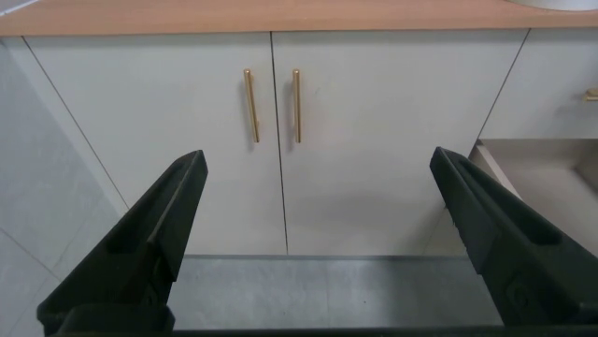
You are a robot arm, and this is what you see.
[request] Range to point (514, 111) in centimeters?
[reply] 55.8
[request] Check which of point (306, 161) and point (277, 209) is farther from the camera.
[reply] point (277, 209)
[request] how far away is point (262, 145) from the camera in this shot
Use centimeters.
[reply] 61.6
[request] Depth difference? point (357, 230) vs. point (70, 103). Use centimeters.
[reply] 26.3
